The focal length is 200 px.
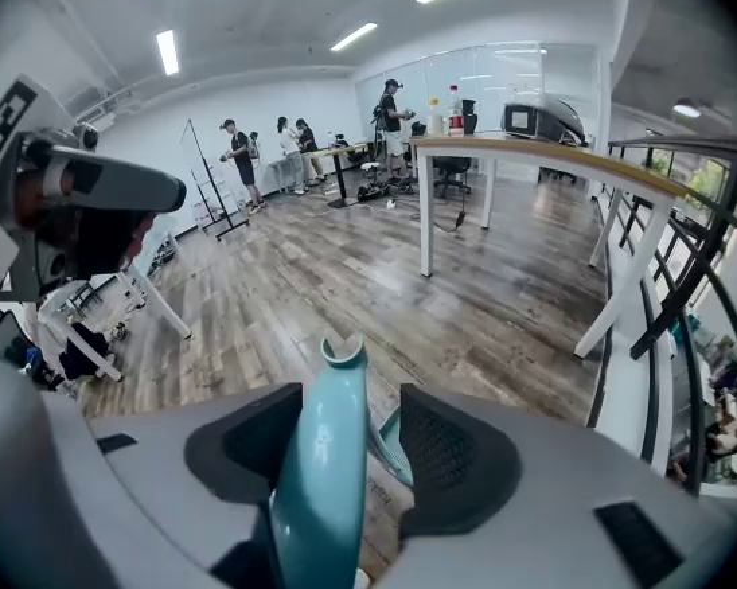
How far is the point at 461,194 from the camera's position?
2451 mm

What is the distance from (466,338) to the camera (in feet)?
2.902

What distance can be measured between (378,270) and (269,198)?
442.0cm

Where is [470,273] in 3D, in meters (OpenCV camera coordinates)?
(0.645, -0.128, 1.218)

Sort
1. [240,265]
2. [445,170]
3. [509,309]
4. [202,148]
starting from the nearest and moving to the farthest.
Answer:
[509,309]
[240,265]
[445,170]
[202,148]

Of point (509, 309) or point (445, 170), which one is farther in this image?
point (445, 170)

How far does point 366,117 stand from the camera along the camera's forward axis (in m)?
4.350

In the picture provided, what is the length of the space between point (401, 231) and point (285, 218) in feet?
6.010

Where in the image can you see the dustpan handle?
(324, 483)

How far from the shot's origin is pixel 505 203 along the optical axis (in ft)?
6.777

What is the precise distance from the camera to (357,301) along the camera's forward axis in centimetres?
117.2

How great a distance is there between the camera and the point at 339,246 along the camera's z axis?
1.721 metres

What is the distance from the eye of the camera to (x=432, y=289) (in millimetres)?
1160

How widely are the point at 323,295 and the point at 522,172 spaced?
4.067 m

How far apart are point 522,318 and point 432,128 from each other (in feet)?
3.279

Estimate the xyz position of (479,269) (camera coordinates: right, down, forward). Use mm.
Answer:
(722, -156, 1231)

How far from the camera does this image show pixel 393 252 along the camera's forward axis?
1527 mm

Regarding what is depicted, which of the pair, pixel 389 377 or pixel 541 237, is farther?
pixel 541 237
